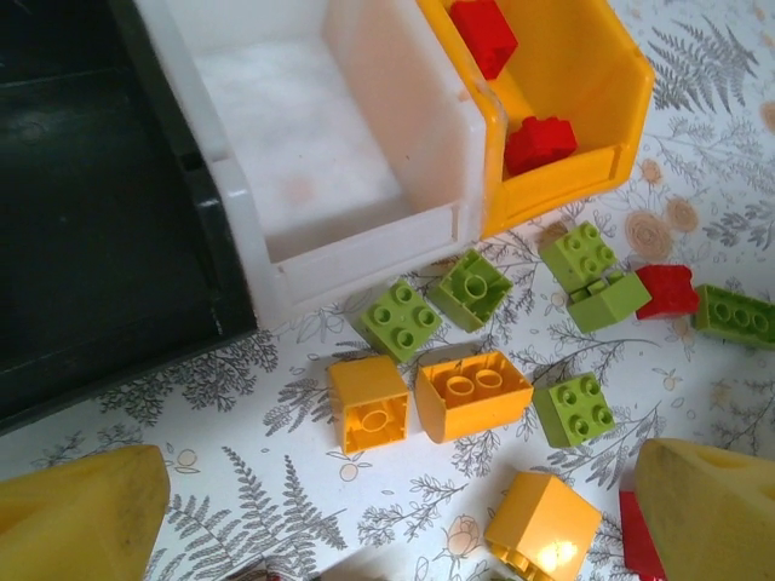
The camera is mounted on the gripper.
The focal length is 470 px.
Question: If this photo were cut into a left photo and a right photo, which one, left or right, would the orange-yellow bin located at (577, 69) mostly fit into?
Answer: Right.

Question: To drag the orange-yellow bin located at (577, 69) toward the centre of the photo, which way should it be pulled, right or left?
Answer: Left.

